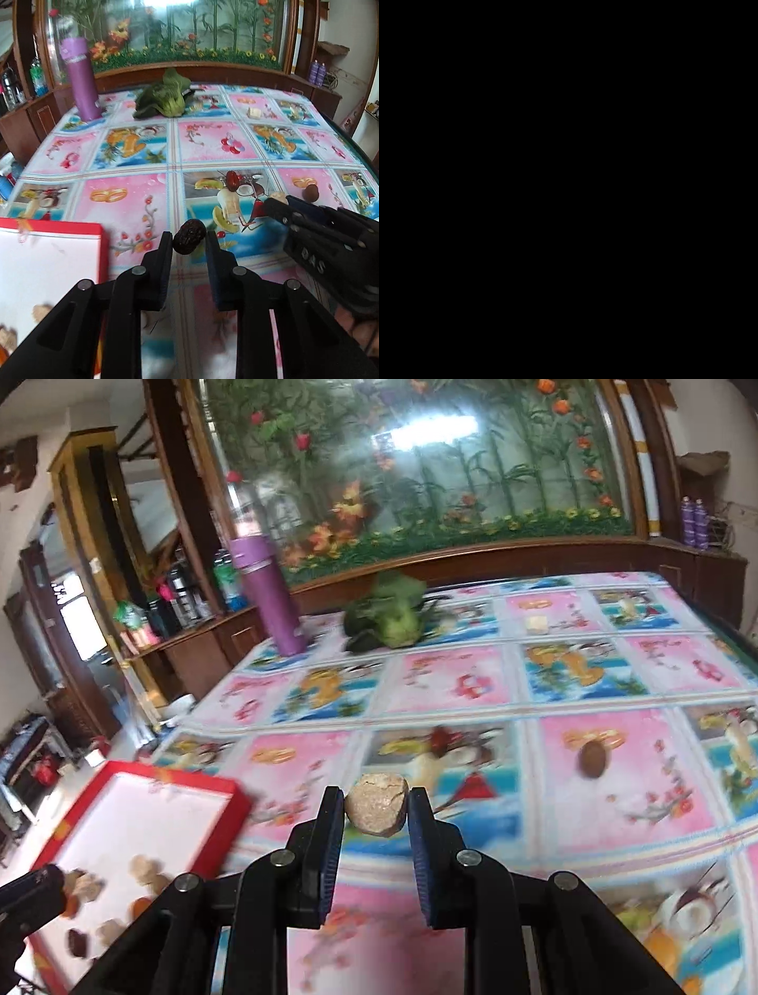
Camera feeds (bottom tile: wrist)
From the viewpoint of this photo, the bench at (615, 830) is 14.1 cm away.
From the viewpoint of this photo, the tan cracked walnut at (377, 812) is 11.1 cm away.
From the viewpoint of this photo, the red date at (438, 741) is 24.8 cm away.
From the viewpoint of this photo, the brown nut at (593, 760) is 17.4 cm away.
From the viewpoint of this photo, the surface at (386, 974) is 11.3 cm away.
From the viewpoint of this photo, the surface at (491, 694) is 29.2 cm away.
